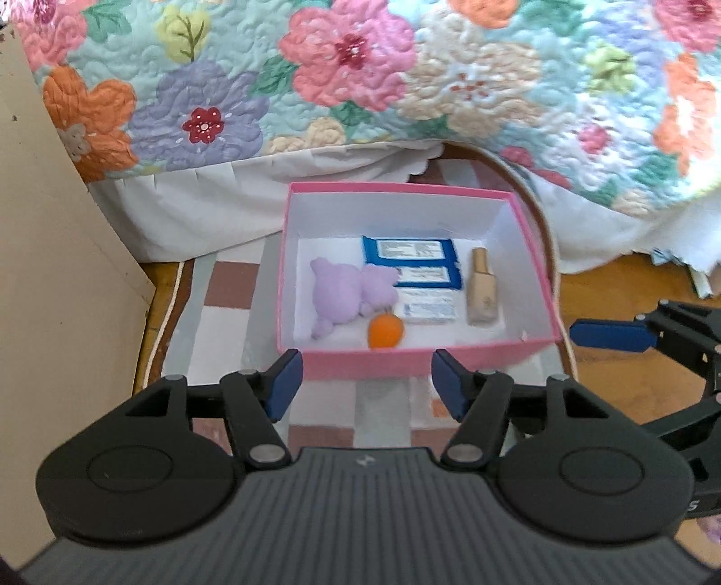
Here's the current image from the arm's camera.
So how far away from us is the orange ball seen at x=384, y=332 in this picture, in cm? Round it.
Approximately 37 centimetres.
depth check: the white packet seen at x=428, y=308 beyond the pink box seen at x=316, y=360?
Yes
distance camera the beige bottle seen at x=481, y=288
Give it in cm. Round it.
About 41 centimetres from the camera.
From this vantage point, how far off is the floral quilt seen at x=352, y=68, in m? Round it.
Maybe 0.32 metres.
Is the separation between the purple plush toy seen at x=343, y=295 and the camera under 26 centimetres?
No
